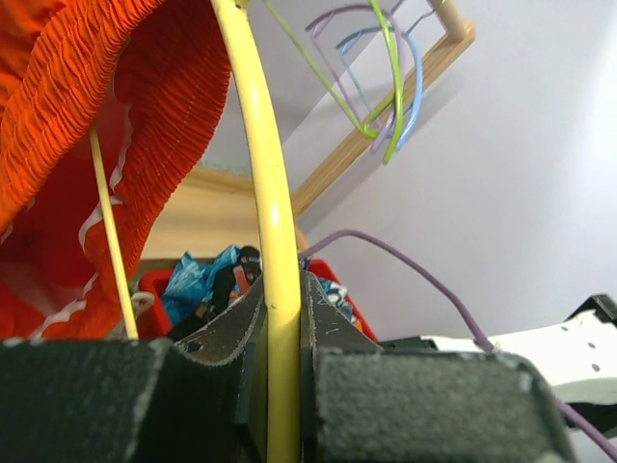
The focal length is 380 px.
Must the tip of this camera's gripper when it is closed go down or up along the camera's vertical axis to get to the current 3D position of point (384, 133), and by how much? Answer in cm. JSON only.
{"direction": "up", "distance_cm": 14.1}

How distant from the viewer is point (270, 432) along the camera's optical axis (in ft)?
0.30

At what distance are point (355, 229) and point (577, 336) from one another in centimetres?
62.5

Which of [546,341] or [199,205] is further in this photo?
[199,205]

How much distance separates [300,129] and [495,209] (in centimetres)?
53.1

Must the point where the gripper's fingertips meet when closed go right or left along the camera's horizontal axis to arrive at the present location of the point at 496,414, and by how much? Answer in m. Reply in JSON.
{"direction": "right", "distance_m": 0.021}

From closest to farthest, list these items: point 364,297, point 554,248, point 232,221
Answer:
point 554,248
point 232,221
point 364,297

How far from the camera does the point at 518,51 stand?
0.73 metres

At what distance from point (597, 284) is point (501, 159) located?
0.912 feet

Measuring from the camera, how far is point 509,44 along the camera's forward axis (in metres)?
0.73

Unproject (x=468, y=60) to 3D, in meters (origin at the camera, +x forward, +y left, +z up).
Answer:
(0.777, -0.334, 0.361)

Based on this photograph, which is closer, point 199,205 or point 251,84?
point 251,84

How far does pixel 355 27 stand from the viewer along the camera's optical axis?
865mm

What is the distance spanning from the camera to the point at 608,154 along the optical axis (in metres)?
0.64

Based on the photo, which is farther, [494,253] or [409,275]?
[409,275]

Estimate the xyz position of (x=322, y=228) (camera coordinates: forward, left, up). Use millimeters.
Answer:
(969, -39, 15)

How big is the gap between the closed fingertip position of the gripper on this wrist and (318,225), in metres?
0.83

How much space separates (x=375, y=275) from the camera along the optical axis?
34.87 inches

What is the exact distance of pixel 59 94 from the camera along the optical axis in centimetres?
14.9

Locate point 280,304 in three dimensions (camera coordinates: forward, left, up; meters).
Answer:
(0.101, 0.007, -0.019)

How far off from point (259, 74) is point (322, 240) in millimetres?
817

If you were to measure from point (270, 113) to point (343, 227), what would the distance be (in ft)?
2.73

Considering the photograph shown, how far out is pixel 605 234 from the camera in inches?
25.33

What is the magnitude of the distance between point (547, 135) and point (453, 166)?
0.17 meters

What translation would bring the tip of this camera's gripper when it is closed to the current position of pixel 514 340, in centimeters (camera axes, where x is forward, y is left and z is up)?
(15.3, -17.3, -6.9)

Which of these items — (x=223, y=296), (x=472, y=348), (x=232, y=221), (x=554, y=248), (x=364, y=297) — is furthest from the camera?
(x=364, y=297)

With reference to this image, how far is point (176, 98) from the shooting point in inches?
6.79
